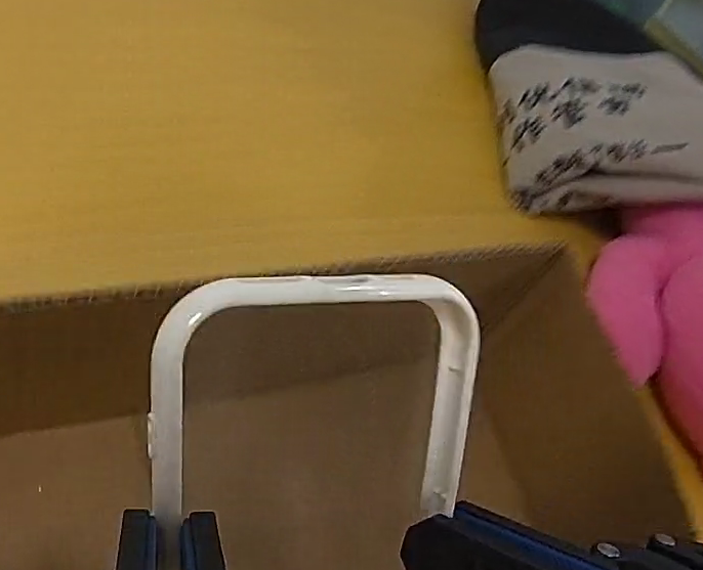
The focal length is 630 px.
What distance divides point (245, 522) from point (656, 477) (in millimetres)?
176

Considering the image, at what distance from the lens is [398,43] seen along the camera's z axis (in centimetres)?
55.9

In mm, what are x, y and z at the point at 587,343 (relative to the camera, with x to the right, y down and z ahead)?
(102, 21, 254)

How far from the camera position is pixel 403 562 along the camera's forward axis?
148 mm

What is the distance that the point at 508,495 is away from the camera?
27.6 cm

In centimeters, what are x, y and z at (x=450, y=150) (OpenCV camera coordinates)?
(7.7, -9.9, 45.9)

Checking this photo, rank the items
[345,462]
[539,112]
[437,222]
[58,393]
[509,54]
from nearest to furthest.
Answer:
1. [345,462]
2. [58,393]
3. [437,222]
4. [539,112]
5. [509,54]

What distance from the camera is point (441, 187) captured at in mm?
420

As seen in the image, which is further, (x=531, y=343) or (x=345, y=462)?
(x=531, y=343)

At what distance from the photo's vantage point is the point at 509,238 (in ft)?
1.367

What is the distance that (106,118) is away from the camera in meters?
0.328

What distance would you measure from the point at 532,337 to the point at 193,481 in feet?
0.634

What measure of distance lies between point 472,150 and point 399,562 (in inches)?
14.75

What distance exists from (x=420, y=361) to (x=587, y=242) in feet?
1.175

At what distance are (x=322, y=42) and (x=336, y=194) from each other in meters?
0.199

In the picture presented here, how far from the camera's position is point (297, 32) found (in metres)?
0.491

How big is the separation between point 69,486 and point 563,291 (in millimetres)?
214

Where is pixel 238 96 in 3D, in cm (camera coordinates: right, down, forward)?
(-6.8, -12.3, 39.2)

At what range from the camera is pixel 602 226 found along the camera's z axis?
491 millimetres

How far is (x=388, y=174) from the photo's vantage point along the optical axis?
40.2 cm

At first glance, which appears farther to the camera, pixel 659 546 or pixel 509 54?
pixel 509 54

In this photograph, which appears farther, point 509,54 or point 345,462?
point 509,54

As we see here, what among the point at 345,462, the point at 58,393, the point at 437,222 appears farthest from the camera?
the point at 437,222
